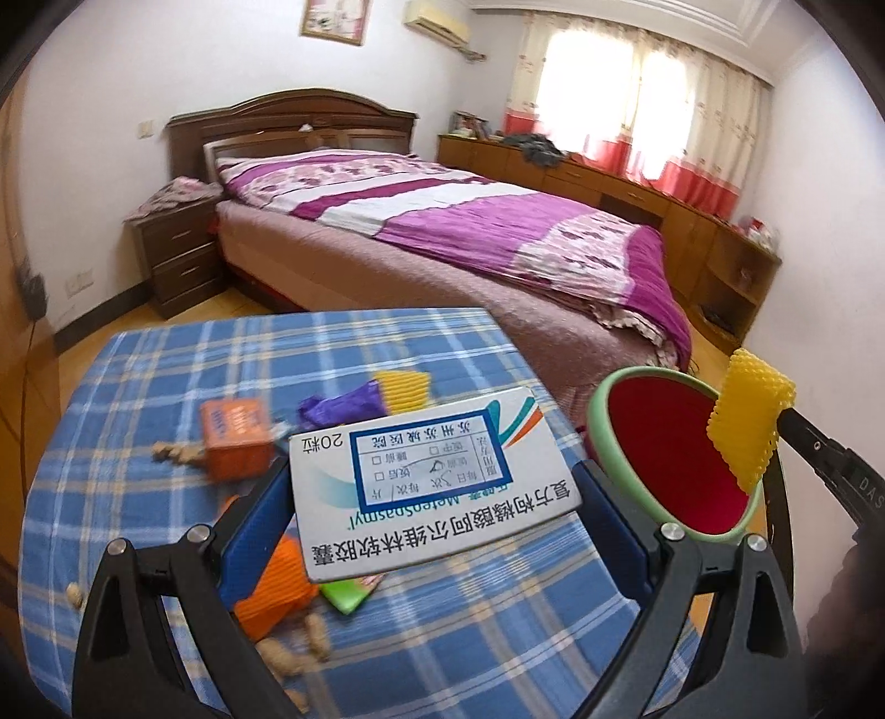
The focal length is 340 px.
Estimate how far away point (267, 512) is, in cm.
8.3
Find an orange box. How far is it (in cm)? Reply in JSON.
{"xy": [238, 440], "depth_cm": 20.0}
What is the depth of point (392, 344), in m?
0.394
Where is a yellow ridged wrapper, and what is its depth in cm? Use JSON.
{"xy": [404, 390], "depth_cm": 31.0}
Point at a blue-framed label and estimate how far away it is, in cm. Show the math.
Pixel: (416, 463)
Endpoints: (354, 473), (501, 447)
Span in pixels = sqrt((501 - 354)^2 + (473 - 447)^2) = 149 px
Actual span ≈ 4.7 cm
Depth = focal length * actual span / span in pixels = 340 * 4.7 / 149 = 10.7 cm
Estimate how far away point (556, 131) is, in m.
2.611
